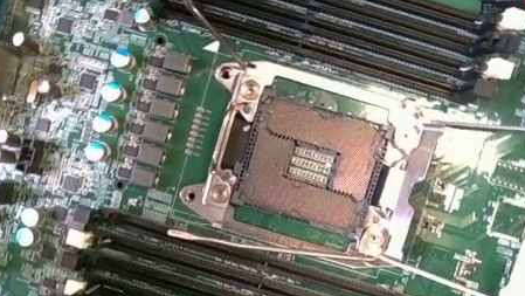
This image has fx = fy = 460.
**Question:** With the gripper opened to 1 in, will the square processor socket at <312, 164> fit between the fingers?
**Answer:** No

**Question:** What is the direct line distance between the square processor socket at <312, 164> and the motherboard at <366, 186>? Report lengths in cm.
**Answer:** Roughly 2.5 cm.

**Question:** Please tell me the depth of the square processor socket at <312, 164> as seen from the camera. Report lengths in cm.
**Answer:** 20.4 cm from the camera.

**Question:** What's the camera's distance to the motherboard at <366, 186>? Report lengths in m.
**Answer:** I'd estimate 0.202 m.

